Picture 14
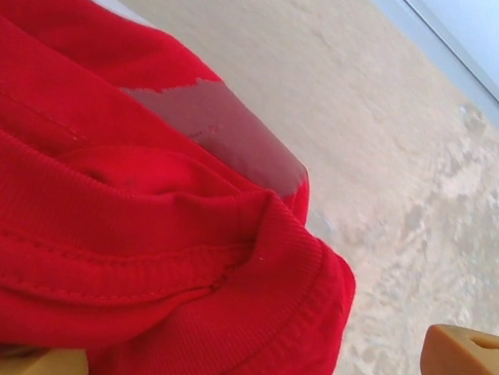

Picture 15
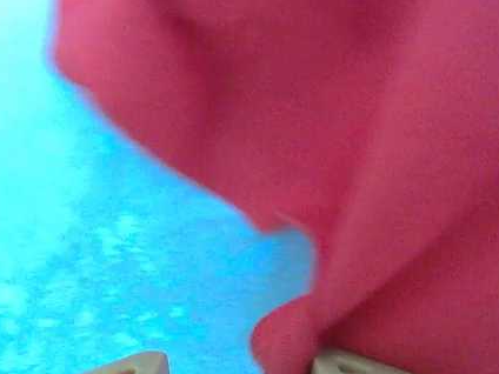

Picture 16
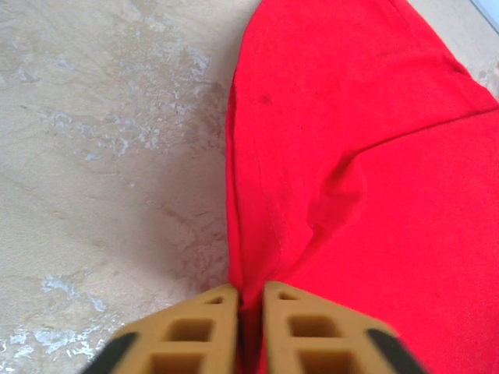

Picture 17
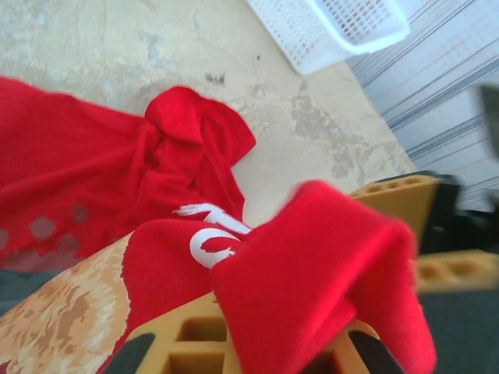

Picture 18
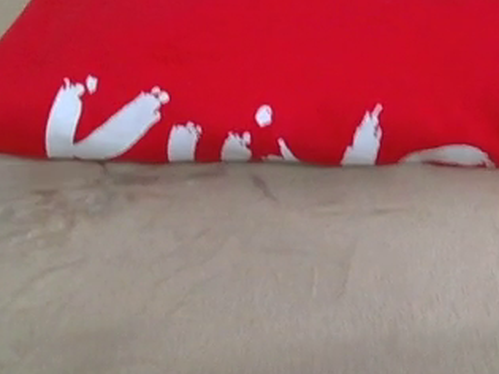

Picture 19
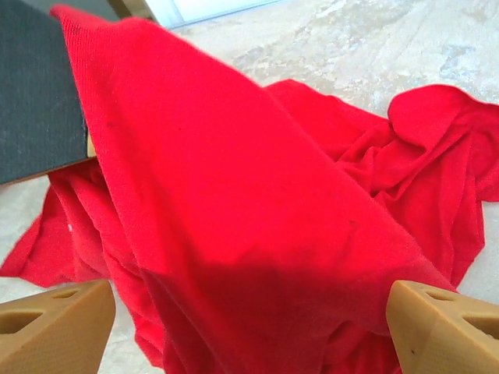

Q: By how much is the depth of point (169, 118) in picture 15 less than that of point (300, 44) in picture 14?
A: 2.6 centimeters
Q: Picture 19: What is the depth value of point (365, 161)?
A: 25.3 centimeters
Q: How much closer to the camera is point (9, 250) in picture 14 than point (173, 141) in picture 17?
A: 22.8 centimeters
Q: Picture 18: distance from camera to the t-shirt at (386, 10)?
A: 20.4 centimeters
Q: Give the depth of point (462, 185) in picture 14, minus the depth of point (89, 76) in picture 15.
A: 8.9 centimeters
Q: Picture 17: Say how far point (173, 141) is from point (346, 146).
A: 30.1 centimeters
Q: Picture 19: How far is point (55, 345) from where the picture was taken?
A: 6.9 centimeters
